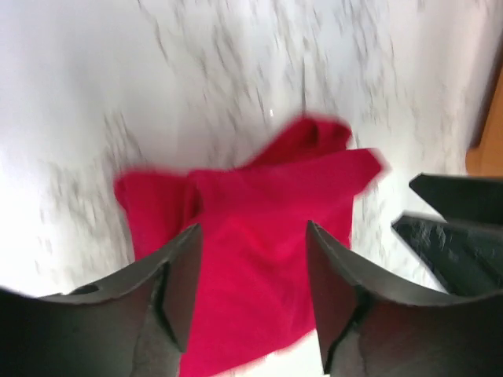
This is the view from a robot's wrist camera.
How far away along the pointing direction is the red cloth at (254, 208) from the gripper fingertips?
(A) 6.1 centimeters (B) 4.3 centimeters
B

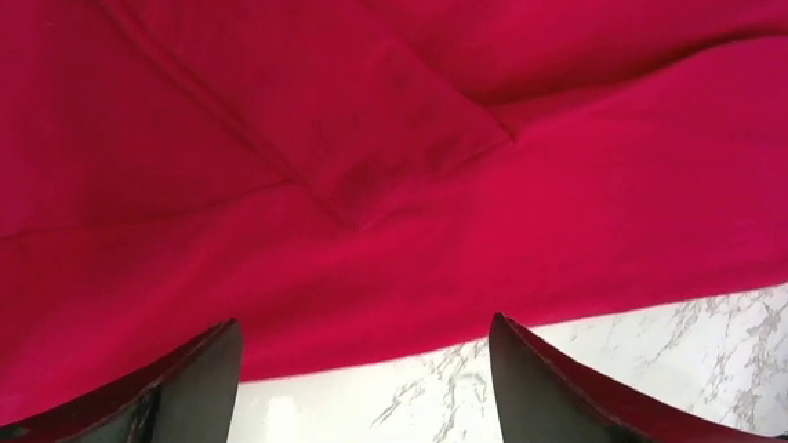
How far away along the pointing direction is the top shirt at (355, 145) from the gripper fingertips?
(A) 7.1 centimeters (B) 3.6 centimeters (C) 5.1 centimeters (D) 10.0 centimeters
A

